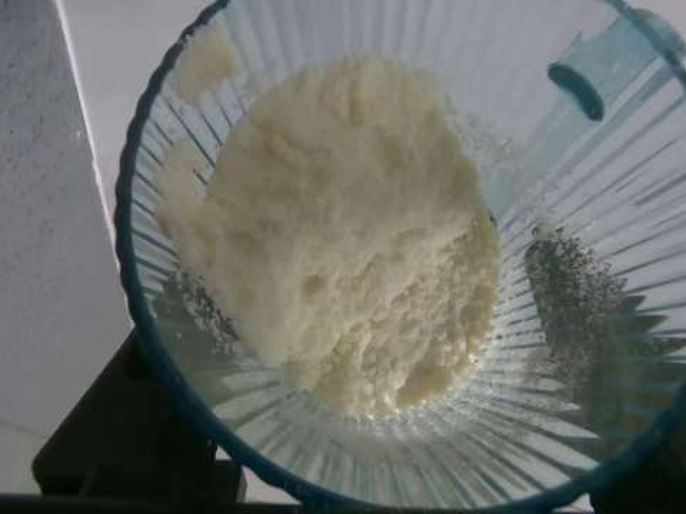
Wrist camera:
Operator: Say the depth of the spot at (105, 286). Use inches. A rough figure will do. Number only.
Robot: 21
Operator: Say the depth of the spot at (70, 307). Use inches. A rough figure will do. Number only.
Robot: 18
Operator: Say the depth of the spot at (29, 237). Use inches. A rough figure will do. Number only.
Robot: 13
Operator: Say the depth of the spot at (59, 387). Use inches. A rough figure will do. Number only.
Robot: 21
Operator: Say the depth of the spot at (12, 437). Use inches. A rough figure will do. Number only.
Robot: 17
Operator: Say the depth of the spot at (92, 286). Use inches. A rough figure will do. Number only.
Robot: 20
